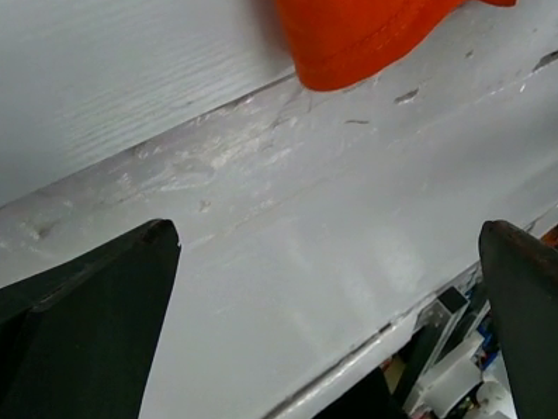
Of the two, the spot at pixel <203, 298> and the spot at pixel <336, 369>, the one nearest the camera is the spot at pixel <203, 298>.
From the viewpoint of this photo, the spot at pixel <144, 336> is 132 millimeters away.
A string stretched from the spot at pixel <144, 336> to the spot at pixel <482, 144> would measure 372 millimeters.
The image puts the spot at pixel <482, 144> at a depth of 435 millimeters.
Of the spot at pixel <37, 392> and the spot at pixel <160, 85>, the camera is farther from the spot at pixel <160, 85>.
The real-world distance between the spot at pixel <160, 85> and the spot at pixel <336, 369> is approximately 534 millimeters.
